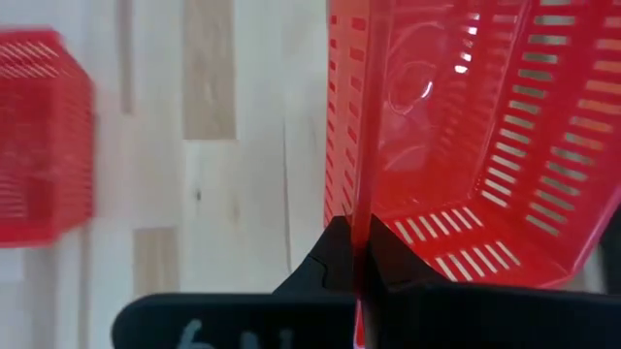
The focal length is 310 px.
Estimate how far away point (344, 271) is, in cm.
6.6
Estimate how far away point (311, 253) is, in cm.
7.5
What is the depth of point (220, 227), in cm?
27.2
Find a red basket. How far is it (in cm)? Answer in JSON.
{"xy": [40, 92], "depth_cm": 27.4}
